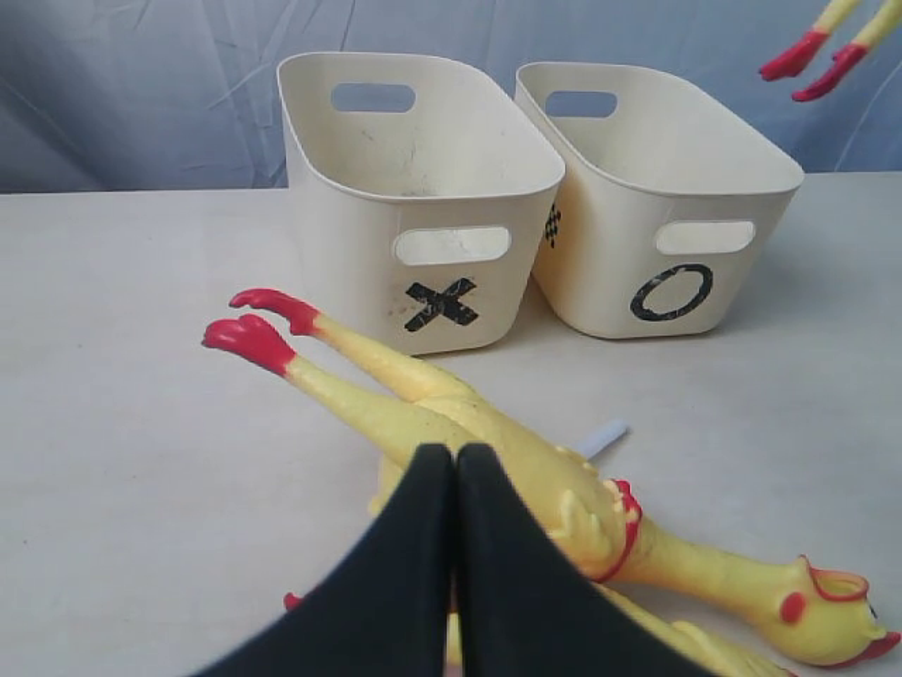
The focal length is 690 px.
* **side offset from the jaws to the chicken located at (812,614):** 17.5 centimeters right.
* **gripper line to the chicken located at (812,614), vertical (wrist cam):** 18.9 centimeters down.
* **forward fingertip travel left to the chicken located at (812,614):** 16.7 centimeters.
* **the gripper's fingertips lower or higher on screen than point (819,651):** Higher.
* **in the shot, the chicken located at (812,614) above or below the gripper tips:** Below.
